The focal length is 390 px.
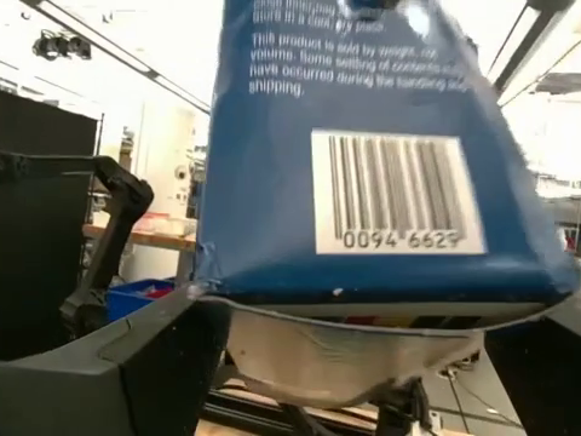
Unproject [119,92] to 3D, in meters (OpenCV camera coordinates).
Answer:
(-1.500, -1.102, 3.529)

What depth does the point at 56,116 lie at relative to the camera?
8.265 feet

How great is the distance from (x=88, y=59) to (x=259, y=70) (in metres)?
3.989

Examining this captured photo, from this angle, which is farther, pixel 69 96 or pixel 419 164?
pixel 69 96

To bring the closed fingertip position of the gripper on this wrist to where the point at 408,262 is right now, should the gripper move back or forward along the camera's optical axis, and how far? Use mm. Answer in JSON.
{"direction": "back", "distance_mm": 42}

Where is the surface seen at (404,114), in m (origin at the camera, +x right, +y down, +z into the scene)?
(0.024, -0.021, 0.079)

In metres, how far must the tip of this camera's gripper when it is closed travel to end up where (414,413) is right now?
0.594

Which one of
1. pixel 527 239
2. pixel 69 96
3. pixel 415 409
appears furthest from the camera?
pixel 69 96

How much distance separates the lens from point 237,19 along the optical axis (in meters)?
0.087

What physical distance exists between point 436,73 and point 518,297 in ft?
0.163

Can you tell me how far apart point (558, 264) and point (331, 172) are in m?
0.044

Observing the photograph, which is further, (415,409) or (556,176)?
(556,176)

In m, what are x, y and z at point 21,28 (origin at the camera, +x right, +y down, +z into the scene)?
(-2.089, -1.474, 3.160)

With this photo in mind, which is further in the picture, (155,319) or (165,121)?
(165,121)

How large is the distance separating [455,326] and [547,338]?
2.2 centimetres

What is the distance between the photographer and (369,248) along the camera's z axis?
6.7 cm

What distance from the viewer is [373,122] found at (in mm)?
78

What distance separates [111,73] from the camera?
3.507 meters

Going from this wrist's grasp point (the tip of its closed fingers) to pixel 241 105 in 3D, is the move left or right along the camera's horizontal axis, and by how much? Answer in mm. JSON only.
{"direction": "left", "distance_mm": 28}

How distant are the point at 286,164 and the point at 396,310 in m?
0.033

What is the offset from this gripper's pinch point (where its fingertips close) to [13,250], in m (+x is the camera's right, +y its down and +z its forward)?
(-1.821, 0.191, 2.548)

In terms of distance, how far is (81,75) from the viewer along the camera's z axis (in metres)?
3.412

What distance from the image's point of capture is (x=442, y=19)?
0.089m

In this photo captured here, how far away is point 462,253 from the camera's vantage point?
6.6 cm

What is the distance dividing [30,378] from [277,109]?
0.190 feet

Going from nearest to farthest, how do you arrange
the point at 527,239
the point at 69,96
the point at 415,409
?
1. the point at 527,239
2. the point at 415,409
3. the point at 69,96

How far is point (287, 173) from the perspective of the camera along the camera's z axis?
7.3 centimetres
